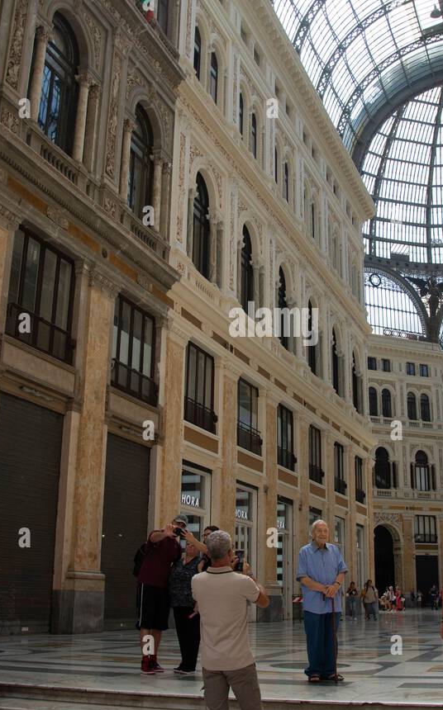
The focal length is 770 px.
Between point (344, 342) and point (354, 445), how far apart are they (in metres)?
4.68

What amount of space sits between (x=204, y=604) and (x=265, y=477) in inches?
743

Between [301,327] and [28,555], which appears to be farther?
[301,327]

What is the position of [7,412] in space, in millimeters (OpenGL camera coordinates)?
(-3555, -963, -13123)

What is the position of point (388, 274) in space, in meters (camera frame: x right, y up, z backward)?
(13.07, 6.29, -59.37)

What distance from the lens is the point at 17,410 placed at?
1338 cm

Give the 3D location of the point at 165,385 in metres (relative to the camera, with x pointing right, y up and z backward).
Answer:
(-1.29, -0.72, -18.05)

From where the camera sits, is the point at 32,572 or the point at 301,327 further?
the point at 301,327

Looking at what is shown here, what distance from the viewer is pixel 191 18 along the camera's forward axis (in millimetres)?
21274

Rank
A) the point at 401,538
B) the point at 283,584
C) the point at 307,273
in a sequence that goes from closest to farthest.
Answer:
1. the point at 283,584
2. the point at 307,273
3. the point at 401,538

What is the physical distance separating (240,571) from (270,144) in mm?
23292

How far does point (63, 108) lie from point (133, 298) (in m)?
4.15

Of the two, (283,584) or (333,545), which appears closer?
(333,545)

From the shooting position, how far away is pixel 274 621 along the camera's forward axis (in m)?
22.8

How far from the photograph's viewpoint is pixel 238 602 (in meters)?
4.59

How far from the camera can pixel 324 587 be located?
7.26 meters

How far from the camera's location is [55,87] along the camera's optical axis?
15793 mm

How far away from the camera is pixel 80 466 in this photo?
48.0ft

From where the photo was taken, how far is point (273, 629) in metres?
18.6

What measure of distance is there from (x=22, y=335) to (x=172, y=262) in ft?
19.7

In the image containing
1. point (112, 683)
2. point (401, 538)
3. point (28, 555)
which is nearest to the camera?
point (112, 683)

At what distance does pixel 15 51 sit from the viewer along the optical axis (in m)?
13.9

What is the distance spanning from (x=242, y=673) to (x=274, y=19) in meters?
26.5
